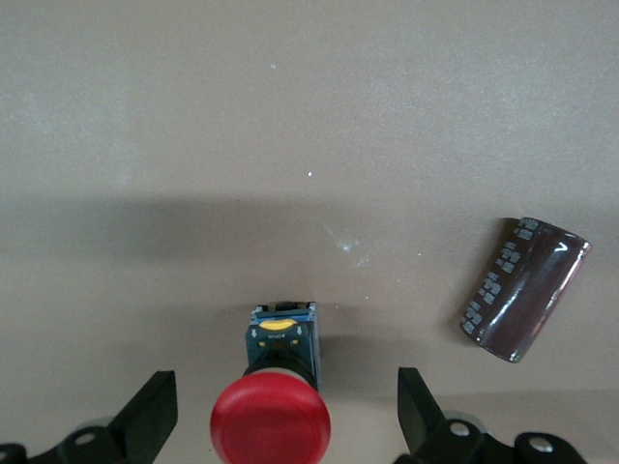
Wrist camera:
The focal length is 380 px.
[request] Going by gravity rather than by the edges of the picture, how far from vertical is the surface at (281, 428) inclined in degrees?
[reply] 86
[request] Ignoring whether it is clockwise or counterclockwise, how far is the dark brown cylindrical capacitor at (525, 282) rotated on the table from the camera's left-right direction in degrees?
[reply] 65
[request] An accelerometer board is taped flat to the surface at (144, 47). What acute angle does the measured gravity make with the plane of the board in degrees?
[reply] 90
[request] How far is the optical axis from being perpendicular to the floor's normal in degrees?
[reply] 80
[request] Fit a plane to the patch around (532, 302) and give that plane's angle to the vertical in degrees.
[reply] 77
